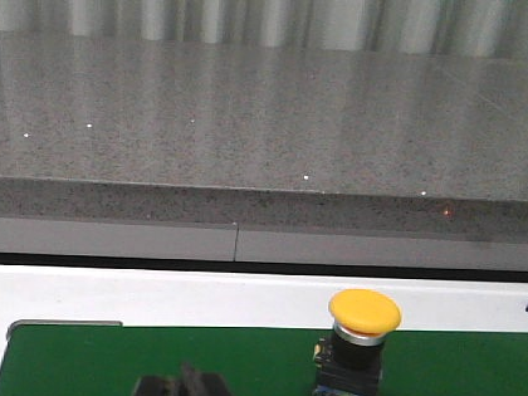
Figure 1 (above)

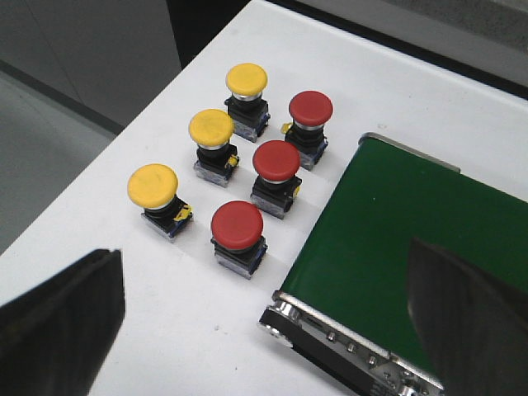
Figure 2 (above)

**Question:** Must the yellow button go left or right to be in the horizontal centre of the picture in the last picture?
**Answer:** Right.

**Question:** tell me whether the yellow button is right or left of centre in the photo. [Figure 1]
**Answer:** Right.

